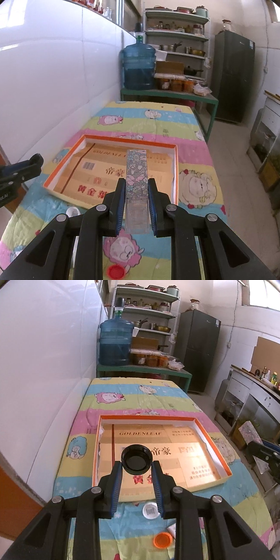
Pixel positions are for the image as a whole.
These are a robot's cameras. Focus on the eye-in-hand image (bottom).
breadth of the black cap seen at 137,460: 3.0 centimeters
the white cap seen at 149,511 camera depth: 19.9 centimeters
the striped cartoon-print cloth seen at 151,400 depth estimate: 52.8 centimeters
